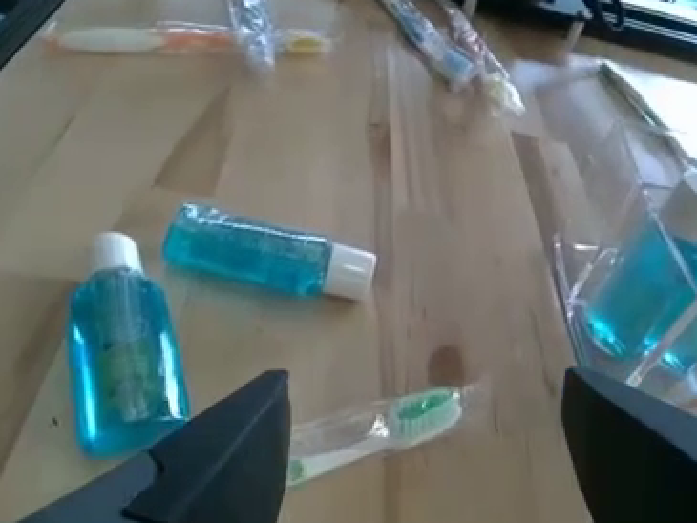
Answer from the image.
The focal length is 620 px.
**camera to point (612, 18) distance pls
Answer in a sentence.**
I'd estimate 60.2 cm.

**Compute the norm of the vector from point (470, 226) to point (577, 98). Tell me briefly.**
~22.2 cm

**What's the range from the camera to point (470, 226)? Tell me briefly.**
34.4 cm from the camera.

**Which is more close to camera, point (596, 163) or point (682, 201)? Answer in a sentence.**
Point (682, 201) sits closer.

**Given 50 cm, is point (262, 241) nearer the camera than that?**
yes

